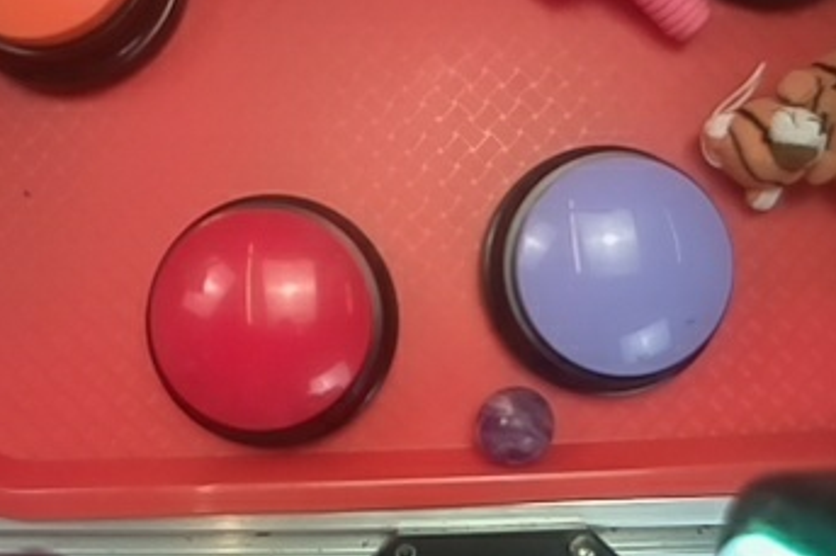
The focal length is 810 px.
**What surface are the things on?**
A textured red tray

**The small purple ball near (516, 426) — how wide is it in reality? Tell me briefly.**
That'd be about 2.6 centimetres.

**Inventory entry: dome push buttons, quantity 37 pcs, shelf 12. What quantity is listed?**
The listed quantity is 37 pcs.

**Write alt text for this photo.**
Colourful dome buttons, a marbled ball and a tiger toy on a red tray.

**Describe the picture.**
A red tray holds round dome buttons in red, periwinkle blue and orange, along with a small purple marbled ball, a striped tiger toy and part of a pink ridged object.

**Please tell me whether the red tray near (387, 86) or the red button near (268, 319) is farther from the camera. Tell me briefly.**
The red tray is farther.

